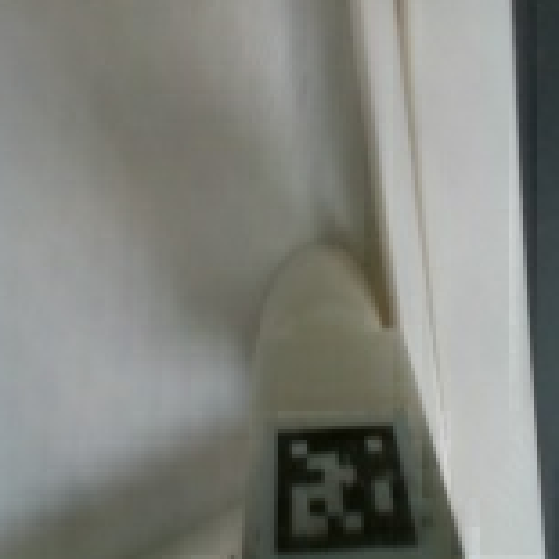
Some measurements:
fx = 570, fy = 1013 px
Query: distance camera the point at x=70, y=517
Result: 6.9 inches
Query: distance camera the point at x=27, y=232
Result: 6.3 inches
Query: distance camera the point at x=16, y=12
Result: 5.9 inches
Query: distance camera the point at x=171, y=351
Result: 6.5 inches
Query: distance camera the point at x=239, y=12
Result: 5.9 inches
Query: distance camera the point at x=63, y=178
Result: 6.2 inches
